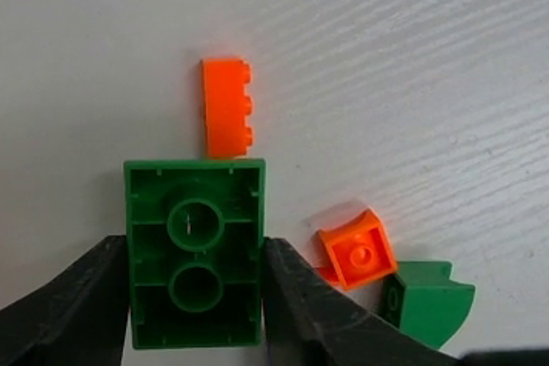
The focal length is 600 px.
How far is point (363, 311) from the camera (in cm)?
9.5
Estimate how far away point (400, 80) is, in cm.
15.5
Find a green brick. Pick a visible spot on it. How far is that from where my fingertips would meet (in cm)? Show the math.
Where the fingertips would meet: pixel (192, 249), depth ≈ 14.9 cm
Green brick: pixel (192, 209), depth ≈ 14.3 cm
Ahead = object depth - fingertip depth = 14.3 - 14.9 = -0.6 cm
Right of the fingertips ≈ 0.0 cm
Down from the fingertips ≈ -1.0 cm
Total distance = sqrt(ahead^2 + right^2 + down^2) = sqrt((-0.6)^2 + 0.0^2 + (-1.0)^2) = 1.2 cm
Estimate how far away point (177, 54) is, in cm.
15.0
